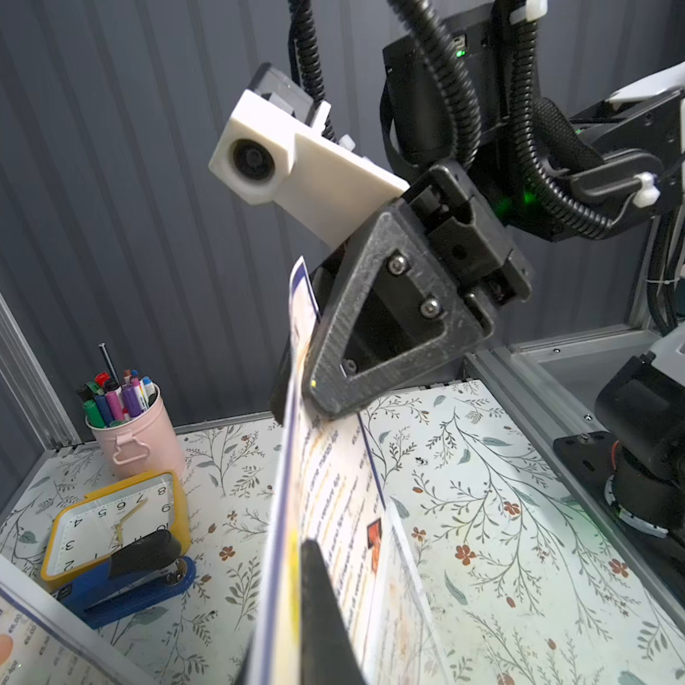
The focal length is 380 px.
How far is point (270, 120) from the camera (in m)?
0.15
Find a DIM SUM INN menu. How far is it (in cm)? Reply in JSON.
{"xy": [328, 503], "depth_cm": 11.5}
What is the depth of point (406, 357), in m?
0.14
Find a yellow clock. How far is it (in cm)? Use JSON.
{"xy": [134, 507], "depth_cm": 45.7}
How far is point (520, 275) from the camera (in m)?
0.16
